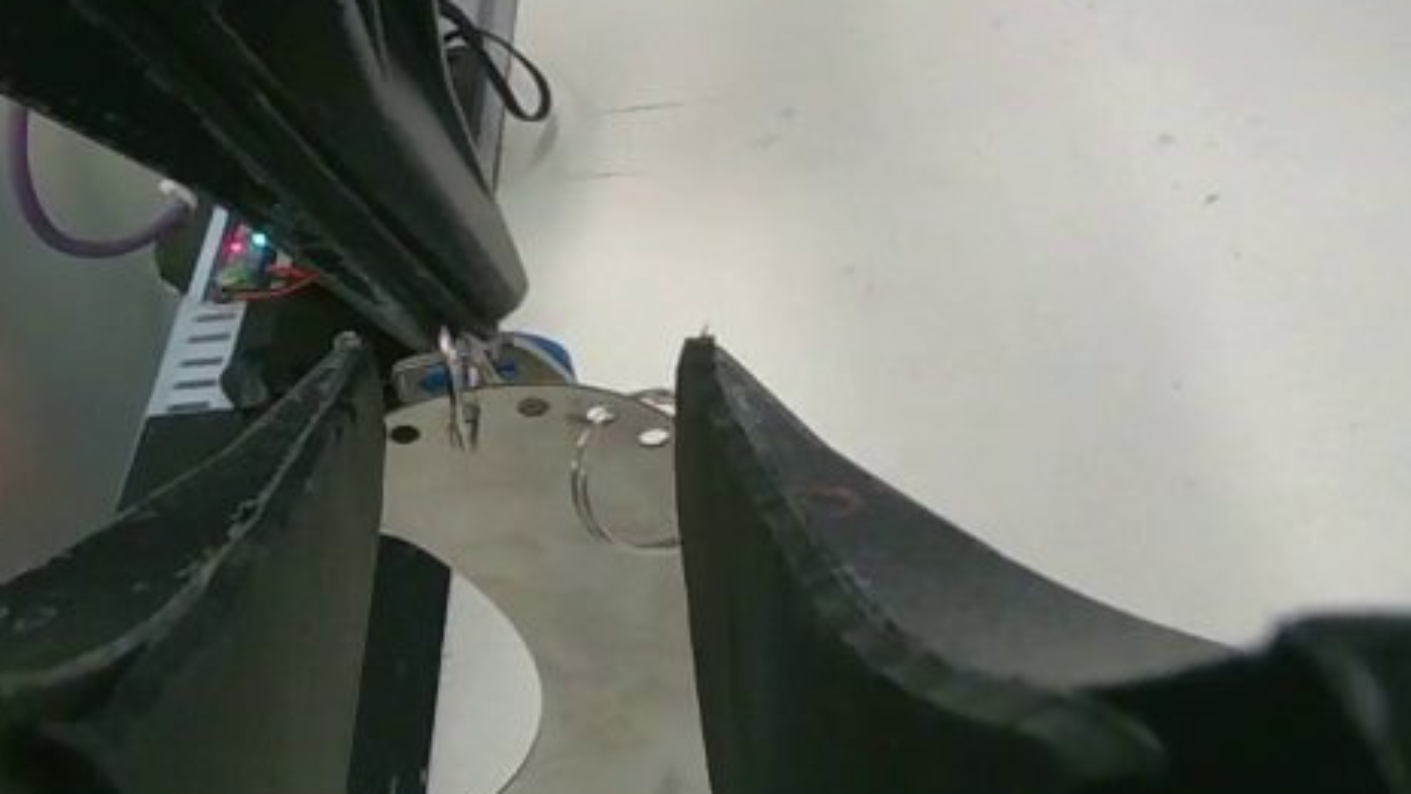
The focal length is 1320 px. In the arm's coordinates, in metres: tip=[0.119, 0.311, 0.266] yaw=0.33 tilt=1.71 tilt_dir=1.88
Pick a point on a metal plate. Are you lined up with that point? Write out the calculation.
Metal plate: pixel (606, 789)
Going straight down, the gripper lands at: (577, 531)
Offset right in the image ≈ -0.005 m (as if seen from straight overhead; perspective puts the point's pixel right of the landing spot)
Offset up in the image ≈ -0.010 m
Image right, in the arm's axes = (cos(yaw), sin(yaw)) = (cos(0.33), sin(0.33)) = (0.946, 0.324)
Image up, in the arm's axes = (-sin(yaw), cos(yaw)) = (-0.324, 0.946)
Move = offset right × image right + offset up × image up = -0.005 × (0.946, 0.324) + (-0.010) × (-0.324, 0.946) = (-0.001, -0.011) m
New position = tip + move = (0.119, 0.311) + (-0.001, -0.011) = (0.118, 0.300) m
Length of the move = √((-0.001)² + (-0.011)²) = 0.011 m
Lined up (within 0.02 m)? 0.011 < 0.02, so yes
